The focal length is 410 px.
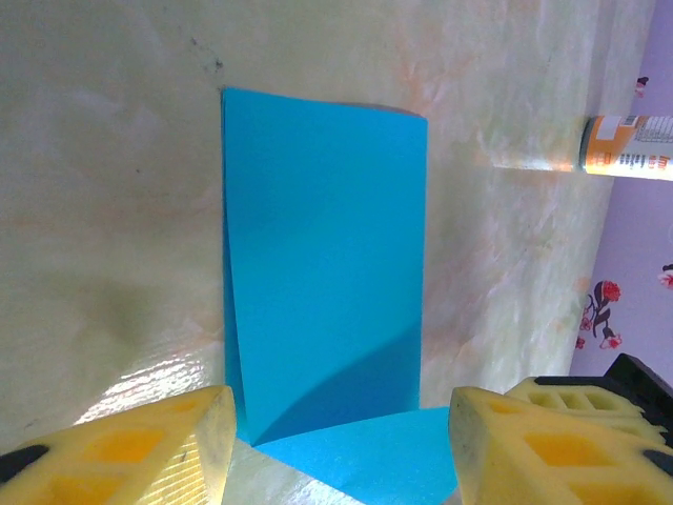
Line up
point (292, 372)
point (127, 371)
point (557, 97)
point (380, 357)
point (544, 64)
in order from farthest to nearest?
point (557, 97) → point (544, 64) → point (380, 357) → point (292, 372) → point (127, 371)

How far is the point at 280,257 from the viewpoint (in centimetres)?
12.5

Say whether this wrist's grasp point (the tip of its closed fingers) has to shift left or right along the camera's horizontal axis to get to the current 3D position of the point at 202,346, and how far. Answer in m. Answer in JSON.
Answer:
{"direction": "left", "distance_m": 0.038}

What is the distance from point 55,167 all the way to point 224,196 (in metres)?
0.04

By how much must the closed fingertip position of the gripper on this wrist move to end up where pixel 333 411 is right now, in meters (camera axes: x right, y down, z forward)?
(-0.002, 0.031, 0.061)

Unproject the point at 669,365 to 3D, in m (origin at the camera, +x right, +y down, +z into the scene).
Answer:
(0.457, 0.156, 0.562)

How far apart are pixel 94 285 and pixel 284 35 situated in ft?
0.26

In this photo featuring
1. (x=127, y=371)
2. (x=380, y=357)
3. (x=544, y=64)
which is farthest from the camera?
(x=544, y=64)

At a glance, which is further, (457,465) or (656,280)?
(656,280)

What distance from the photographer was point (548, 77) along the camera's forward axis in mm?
273

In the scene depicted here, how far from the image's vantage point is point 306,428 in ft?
0.48

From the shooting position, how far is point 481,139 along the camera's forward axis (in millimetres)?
215

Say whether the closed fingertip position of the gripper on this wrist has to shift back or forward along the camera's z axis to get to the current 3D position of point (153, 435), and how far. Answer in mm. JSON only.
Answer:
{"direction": "back", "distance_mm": 24}

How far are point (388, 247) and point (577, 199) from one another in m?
0.34

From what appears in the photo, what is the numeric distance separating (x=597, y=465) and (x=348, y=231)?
0.10 metres

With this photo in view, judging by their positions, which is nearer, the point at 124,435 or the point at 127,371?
the point at 124,435

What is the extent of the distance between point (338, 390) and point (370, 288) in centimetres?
4.1

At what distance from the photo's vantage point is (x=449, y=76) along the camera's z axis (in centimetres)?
17.8

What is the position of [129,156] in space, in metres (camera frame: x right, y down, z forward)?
(-0.044, -0.021, 0.088)

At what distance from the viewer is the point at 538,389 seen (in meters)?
0.17

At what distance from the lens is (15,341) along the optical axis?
0.08 meters

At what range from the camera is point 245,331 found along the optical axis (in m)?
0.12

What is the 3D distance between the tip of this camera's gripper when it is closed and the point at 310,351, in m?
0.05

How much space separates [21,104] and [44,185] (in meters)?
0.01

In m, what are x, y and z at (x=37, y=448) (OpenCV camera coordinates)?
(-0.047, 0.031, 0.065)

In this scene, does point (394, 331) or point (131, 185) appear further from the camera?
point (394, 331)

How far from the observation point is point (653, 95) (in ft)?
1.82
